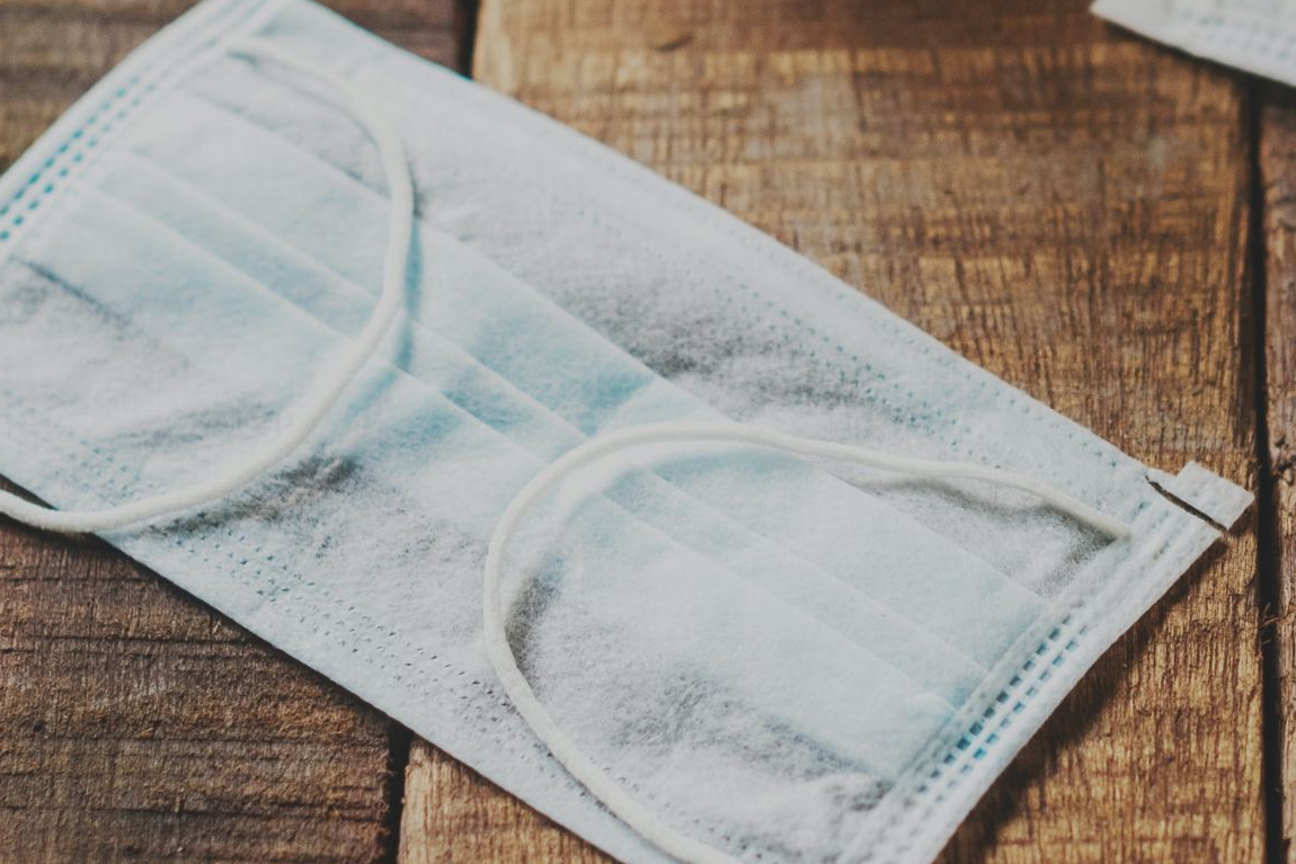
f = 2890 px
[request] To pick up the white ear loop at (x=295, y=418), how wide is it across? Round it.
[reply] 3 inches
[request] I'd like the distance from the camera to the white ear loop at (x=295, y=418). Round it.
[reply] 16 inches
